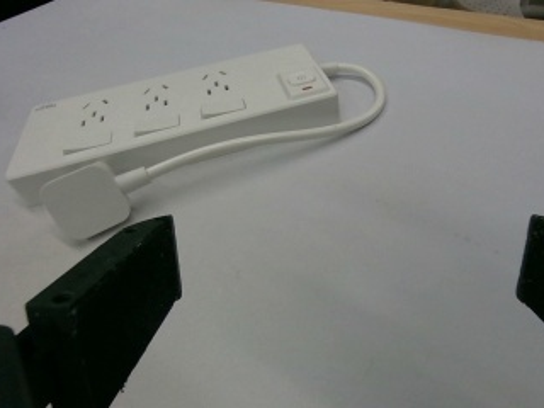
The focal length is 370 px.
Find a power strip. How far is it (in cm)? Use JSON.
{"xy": [128, 124], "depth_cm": 24.5}
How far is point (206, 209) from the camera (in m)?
0.22
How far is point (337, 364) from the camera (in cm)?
15.3
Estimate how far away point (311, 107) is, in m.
0.25
